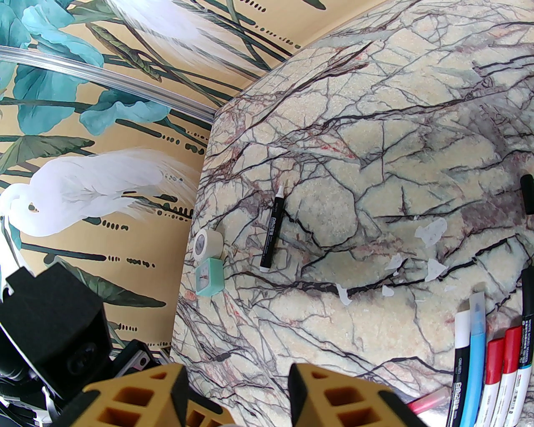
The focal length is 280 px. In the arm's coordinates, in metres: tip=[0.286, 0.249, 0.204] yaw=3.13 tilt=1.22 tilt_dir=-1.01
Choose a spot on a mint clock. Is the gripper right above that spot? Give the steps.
Mint clock: at (208, 277)
Where the gripper would land: (429, 322)
Error right in the picture ≈ -0.371 m
Error up in the picture ≈ 0.120 m
Picture right, in the arm's axes = (cos(yaw), sin(yaw)) = (cos(3.13), sin(3.13)) = (-1.000, 0.012)
Picture up, in the arm's axes = (-sin(yaw), cos(yaw)) = (-0.012, -1.000)
Move = error right × picture right + error up × picture up = -0.371 × (-1.000, 0.012) + 0.120 × (-0.012, -1.000) = (0.370, -0.124) m
New position = tip + move = (0.286, 0.249) + (0.370, -0.124) = (0.656, 0.125) m
Length of the move = √(0.370² + (-0.124)²) = 0.390 m
Lined up (within 0.02 m)? 0.390 ≥ 0.02, so no
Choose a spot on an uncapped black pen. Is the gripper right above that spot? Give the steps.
Uncapped black pen: at (273, 227)
Where the gripper would land: (429, 322)
Error right in the picture ≈ -0.202 m
Error up in the picture ≈ 0.165 m
Picture right, in the arm's axes = (cos(yaw), sin(yaw)) = (cos(3.13), sin(3.13)) = (-1.000, 0.012)
Picture up, in the arm's axes = (-sin(yaw), cos(yaw)) = (-0.012, -1.000)
Move = error right × picture right + error up × picture up = -0.202 × (-1.000, 0.012) + 0.165 × (-0.012, -1.000) = (0.200, -0.167) m
New position = tip + move = (0.286, 0.249) + (0.200, -0.167) = (0.486, 0.082) m
Length of the move = √(0.200² + (-0.167)²) = 0.261 m
Lined up (within 0.02 m)? 0.261 ≥ 0.02, so no
